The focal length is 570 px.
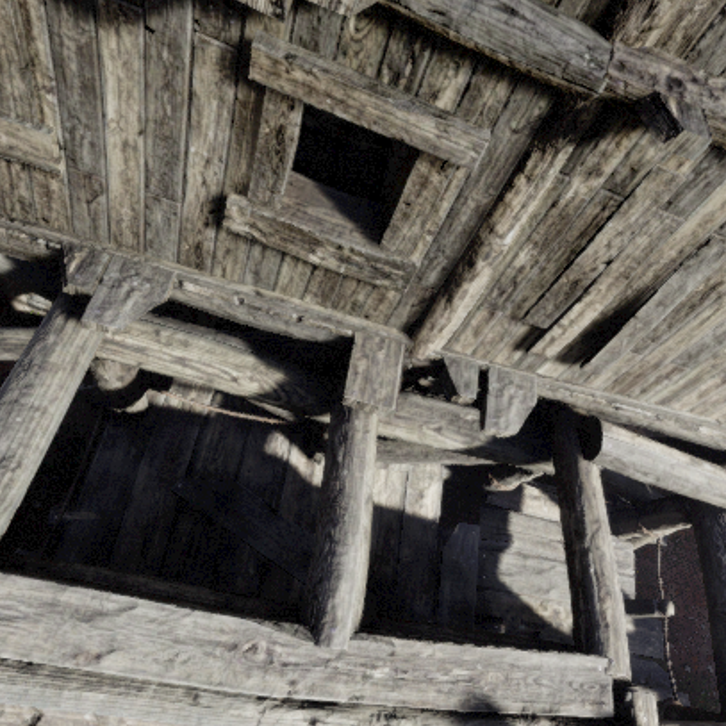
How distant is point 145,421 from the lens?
706 cm

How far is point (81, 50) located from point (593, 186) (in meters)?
3.00

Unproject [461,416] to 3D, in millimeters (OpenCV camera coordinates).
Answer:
(992, 522, 5587)

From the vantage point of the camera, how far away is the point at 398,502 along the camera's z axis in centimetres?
743

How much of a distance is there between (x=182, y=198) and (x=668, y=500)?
6.58 meters

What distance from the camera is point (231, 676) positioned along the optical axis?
348cm

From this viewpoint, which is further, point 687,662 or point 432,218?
point 687,662

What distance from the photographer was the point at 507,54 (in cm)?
269

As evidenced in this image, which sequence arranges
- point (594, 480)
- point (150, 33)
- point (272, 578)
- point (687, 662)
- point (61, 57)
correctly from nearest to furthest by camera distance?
point (150, 33), point (61, 57), point (594, 480), point (272, 578), point (687, 662)

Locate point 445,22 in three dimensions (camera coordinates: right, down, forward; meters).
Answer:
(0.40, -1.62, 2.62)

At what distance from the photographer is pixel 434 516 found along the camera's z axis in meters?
7.45

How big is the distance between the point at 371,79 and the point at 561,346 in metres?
2.62

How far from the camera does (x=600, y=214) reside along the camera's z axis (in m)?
3.51

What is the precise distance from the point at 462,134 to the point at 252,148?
131cm

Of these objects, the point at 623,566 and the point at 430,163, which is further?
the point at 623,566

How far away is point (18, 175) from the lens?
403 cm

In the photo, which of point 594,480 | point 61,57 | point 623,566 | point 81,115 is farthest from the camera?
point 623,566

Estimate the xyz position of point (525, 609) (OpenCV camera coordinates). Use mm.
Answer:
(2164, 3227, 7427)

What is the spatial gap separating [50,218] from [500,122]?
3242 millimetres

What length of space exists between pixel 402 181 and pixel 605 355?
7.29 ft

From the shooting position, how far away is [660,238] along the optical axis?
3.54 metres

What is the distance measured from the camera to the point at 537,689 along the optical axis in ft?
12.8

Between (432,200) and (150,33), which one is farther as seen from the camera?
(432,200)
